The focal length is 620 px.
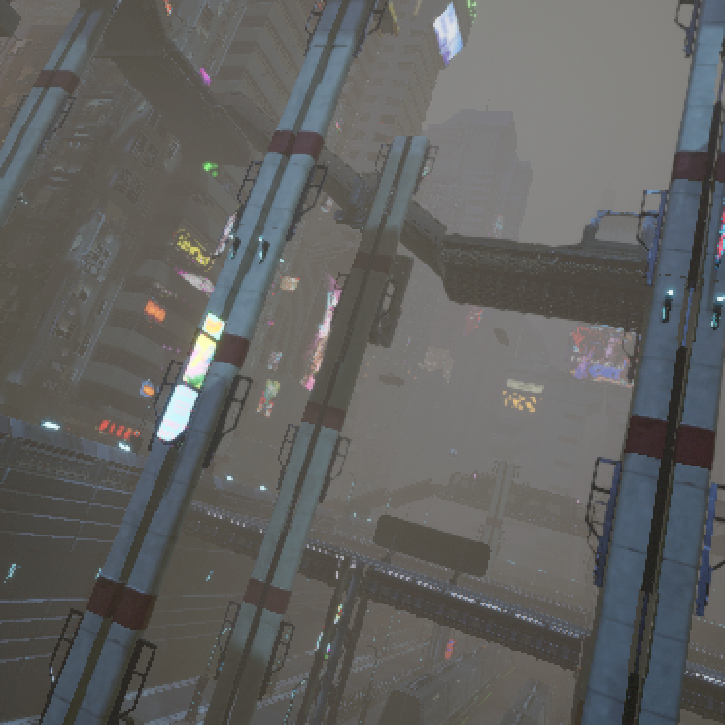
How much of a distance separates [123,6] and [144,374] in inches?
1051

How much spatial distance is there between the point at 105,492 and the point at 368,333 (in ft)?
57.0

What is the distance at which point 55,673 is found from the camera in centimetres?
3577

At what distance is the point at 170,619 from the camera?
43959 mm

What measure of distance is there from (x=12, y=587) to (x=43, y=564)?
1753 mm

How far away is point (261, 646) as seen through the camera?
30047 millimetres

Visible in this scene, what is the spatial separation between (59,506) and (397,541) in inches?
815

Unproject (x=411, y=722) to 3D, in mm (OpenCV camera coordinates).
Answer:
(3150, 22537, 40720)

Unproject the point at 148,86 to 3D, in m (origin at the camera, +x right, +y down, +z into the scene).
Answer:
(-15.13, -19.72, 43.58)

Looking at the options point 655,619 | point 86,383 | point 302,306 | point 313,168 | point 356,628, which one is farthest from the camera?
point 302,306

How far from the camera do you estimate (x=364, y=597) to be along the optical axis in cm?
3843

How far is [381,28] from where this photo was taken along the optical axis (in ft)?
148

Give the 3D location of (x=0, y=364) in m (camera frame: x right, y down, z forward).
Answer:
(-24.08, -0.04, 42.58)

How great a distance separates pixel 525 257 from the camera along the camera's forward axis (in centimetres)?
3335

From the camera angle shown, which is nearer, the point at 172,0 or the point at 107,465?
the point at 107,465

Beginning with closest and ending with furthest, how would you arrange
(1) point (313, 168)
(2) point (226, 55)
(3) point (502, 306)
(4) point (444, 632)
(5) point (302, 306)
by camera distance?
1. (1) point (313, 168)
2. (3) point (502, 306)
3. (2) point (226, 55)
4. (4) point (444, 632)
5. (5) point (302, 306)

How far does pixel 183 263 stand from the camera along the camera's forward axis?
2076 inches

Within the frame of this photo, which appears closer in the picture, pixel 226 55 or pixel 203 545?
pixel 203 545

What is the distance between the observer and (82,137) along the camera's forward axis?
46.8 meters

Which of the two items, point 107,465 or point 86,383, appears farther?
point 86,383

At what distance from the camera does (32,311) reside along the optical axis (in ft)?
145

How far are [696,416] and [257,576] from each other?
72.1 ft

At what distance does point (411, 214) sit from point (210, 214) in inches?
969
